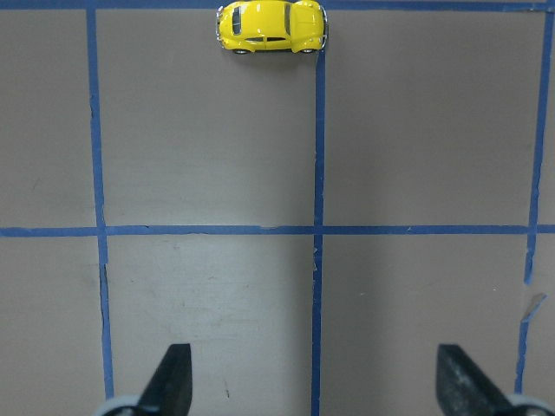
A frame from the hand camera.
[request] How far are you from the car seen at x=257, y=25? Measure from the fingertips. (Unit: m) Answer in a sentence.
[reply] I estimate 0.333 metres.
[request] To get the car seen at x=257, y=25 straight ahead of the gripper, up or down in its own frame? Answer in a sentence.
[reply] It's up in the gripper's frame.
